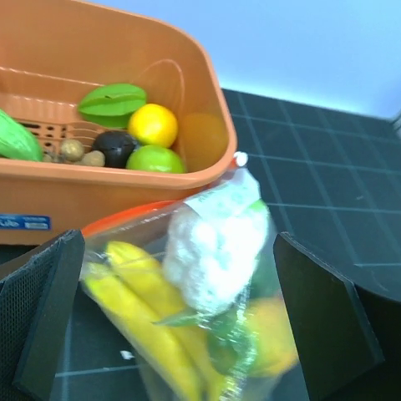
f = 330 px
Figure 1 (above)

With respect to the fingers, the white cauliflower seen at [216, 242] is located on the right.
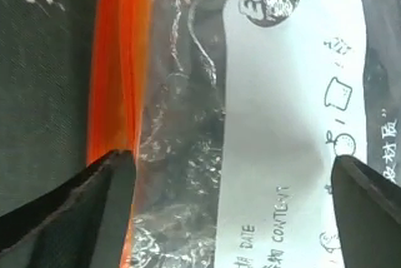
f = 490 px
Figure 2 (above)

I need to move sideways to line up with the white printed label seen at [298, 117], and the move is 2.2 cm right.
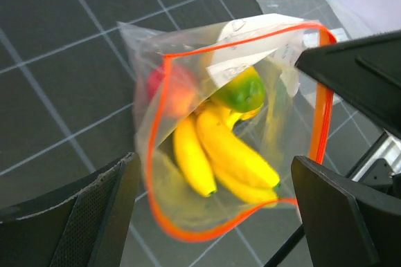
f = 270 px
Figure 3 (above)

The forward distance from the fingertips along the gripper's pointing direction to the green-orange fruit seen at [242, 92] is 13.3 cm.
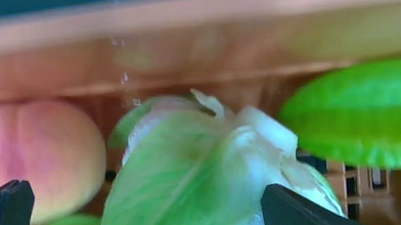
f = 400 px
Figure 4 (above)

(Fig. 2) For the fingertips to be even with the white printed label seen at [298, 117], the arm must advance 1.9 cm.
